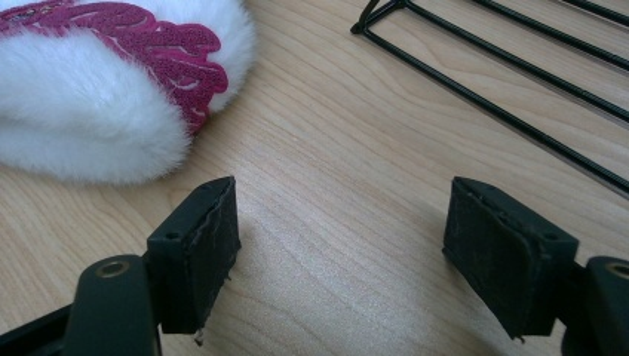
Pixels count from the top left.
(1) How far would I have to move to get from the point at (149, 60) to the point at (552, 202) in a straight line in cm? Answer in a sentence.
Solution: The segment joining the point at (149, 60) and the point at (552, 202) has a length of 14.5 cm.
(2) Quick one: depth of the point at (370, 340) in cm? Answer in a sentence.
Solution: The distance from the camera to the point at (370, 340) is 9.1 cm.
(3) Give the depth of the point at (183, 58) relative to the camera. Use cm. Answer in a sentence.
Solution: From where the picture was taken, the point at (183, 58) is about 11.0 cm away.
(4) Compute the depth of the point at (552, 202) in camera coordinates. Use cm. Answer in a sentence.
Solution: From the viewpoint of this photo, the point at (552, 202) is 11.2 cm away.
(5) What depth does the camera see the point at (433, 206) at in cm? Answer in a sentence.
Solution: The estimated depth of the point at (433, 206) from the camera is 11.1 cm.
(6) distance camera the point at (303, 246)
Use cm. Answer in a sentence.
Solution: From the lens, the point at (303, 246) is about 10.4 cm away.
